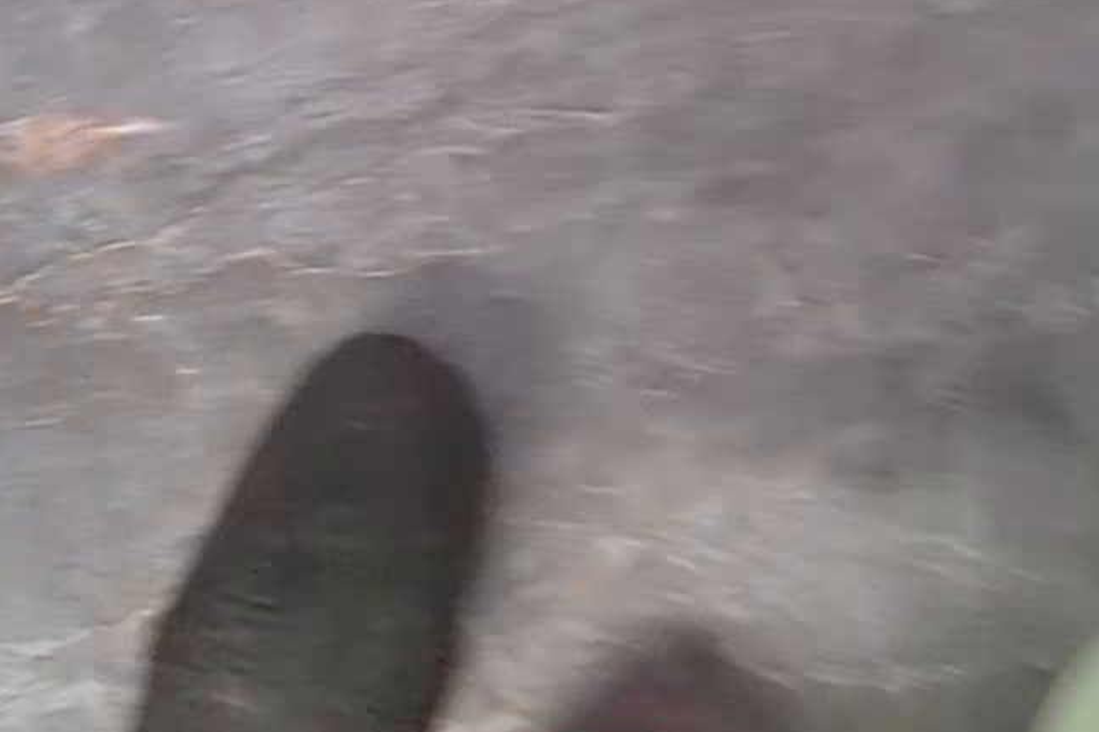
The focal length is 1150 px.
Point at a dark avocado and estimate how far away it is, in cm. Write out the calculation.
Pixel: (309, 630)
Edges: (194, 563), (440, 695)
Span in the image = √((440 - 194)² + (695 - 563)²) = 279 px
Physical span ≈ 4.4 cm
Depth = focal length · physical span / span in the image = 1150 · 4.4 / 279 = 18.1 cm
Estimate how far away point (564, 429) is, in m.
0.224
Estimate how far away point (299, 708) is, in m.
0.179
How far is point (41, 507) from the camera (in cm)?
23.6
